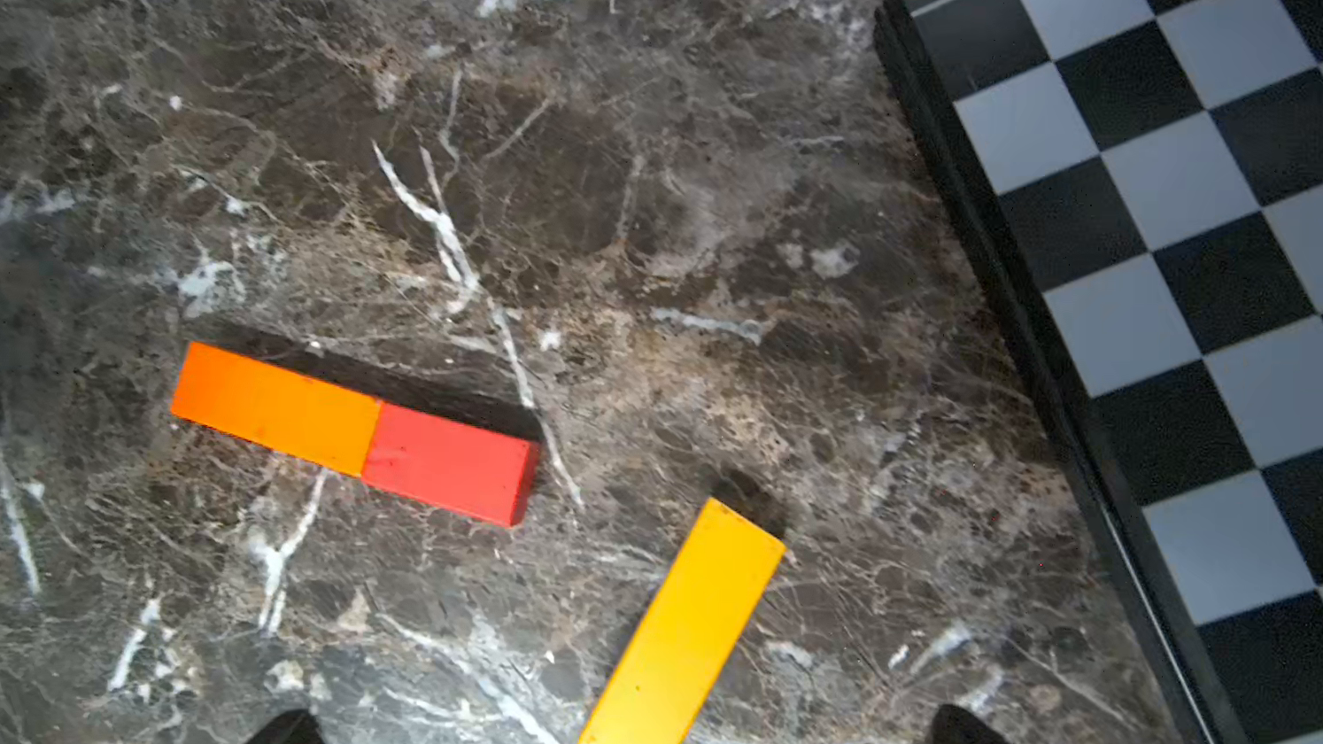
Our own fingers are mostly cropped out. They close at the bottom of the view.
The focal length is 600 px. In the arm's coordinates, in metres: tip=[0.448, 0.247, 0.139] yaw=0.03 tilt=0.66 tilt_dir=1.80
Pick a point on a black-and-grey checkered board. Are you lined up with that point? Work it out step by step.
Black-and-grey checkered board: pixel (1241, 220)
Going straight down, the gripper lands at: (665, 620)
Gap right in the image ~ 0.172 m
Gap up in the image ~ 0.113 m
Image right, in the arm's axes = (cos(yaw), sin(yaw)) = (cos(0.03), sin(0.03)) = (1.000, 0.030)
Image up, in the arm's axes = (-sin(yaw), cos(yaw)) = (-0.030, 1.000)
Move = gap right * image right + gap up * image up = 0.172 * (1.000, 0.030) + 0.113 * (-0.030, 1.000) = (0.169, 0.118) m
Goal = tip + move = (0.448, 0.247) + (0.169, 0.118) = (0.617, 0.365) m
Distance to move = sqrt(0.169**2 + 0.118**2) = 0.206 m
Lined up (within 0.02 m)? 0.206 >= 0.02, so no
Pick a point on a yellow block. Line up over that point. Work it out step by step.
Yellow block: pixel (679, 645)
Going straight down, the gripper lands at: (665, 620)
Gap right in the image ~ 0.005 m
Gap up in the image ~ -0.007 m
Image right, in the arm's axes = (cos(yaw), sin(yaw)) = (cos(0.03), sin(0.03)) = (1.000, 0.030)
Image up, in the arm's axes = (-sin(yaw), cos(yaw)) = (-0.030, 1.000)
Move = gap right * image right + gap up * image up = 0.005 * (1.000, 0.030) + (-0.007) * (-0.030, 1.000) = (0.005, -0.007) m
Goal = tip + move = (0.448, 0.247) + (0.005, -0.007) = (0.453, 0.240) m
Distance to move = sqrt(0.005**2 + (-0.007)**2) = 0.009 m
Lined up before moving (within 0.02 m)? 0.009 < 0.02, so yes
